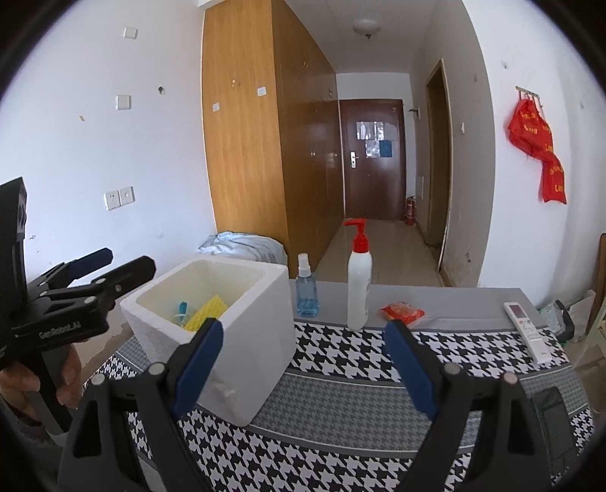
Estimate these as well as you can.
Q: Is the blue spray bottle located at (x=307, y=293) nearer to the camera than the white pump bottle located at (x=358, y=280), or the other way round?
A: The white pump bottle
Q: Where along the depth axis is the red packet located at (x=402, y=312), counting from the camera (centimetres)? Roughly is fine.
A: 41 centimetres
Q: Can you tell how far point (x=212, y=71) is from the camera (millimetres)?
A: 1167 millimetres
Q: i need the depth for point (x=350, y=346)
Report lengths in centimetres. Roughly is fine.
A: 37 centimetres
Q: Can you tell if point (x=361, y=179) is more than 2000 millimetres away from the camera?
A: Yes
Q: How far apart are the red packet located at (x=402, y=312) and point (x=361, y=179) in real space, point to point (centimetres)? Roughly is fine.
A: 356 centimetres
